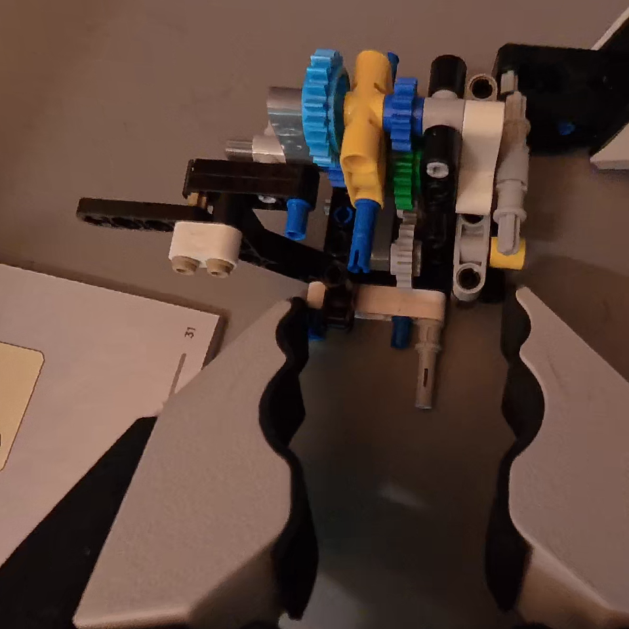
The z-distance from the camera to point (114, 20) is twenty centimetres.
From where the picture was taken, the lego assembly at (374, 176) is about eleven centimetres away.
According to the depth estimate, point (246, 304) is sixteen centimetres from the camera.
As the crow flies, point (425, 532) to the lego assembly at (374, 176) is nine centimetres.
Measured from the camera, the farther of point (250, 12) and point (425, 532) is point (250, 12).
